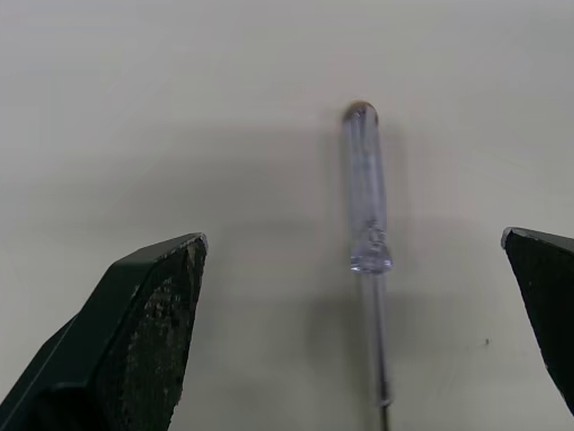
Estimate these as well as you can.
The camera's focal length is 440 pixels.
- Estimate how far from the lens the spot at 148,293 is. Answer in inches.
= 2.8
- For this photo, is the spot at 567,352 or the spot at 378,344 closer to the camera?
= spot at 567,352
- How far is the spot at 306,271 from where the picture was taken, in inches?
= 4.9
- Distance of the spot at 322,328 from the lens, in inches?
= 4.6
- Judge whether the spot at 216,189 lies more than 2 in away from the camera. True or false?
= true
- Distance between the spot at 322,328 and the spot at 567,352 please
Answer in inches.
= 2.3
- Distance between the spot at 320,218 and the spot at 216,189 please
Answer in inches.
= 1.3
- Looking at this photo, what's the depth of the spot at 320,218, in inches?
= 5.3
